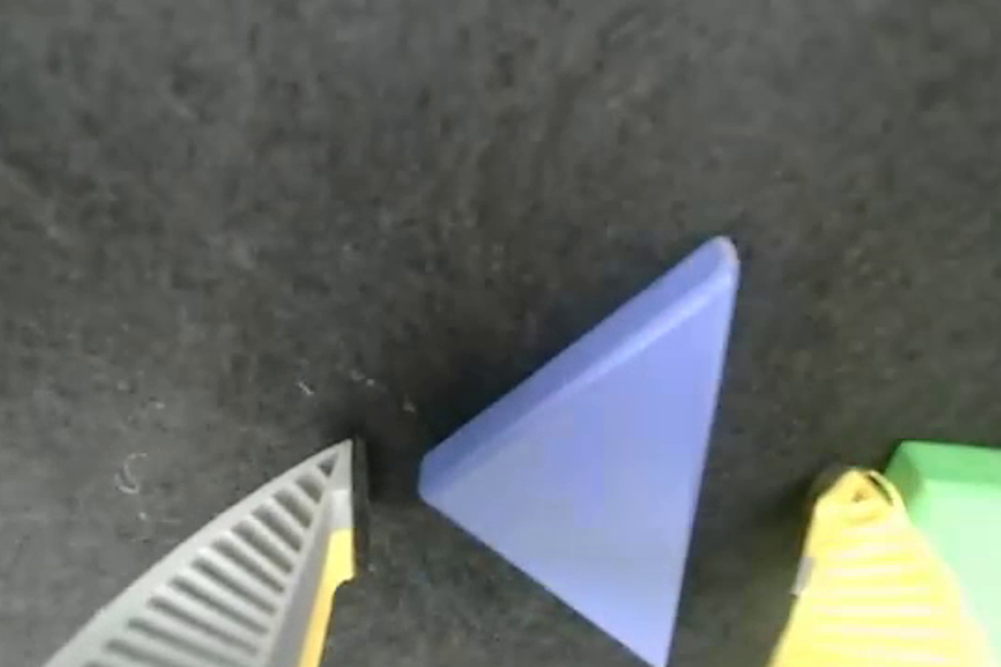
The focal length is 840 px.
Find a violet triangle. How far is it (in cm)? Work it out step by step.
Pixel: (593, 426)
Edge pixels: (479, 412), (706, 455)
Size in the image = √((706 - 479)² + (455 - 412)²) = 231 px
True size ≈ 2.8 cm
Depth = focal length · true size / size in the image = 840 · 2.8 / 231 = 10.2 cm
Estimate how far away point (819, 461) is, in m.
0.106
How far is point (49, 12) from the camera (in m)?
0.080
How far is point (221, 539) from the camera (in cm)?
10.1
